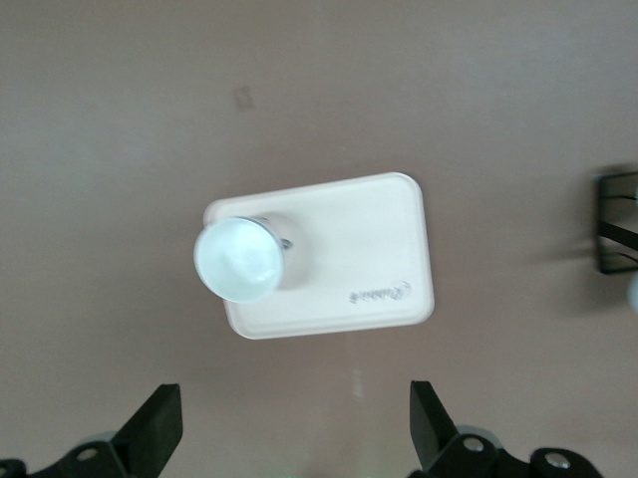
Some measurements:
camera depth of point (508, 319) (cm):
54.9
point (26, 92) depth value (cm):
55.0
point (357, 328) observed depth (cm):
58.1
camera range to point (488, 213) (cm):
51.4
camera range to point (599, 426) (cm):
57.5
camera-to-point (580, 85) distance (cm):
46.1
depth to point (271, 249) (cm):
54.2
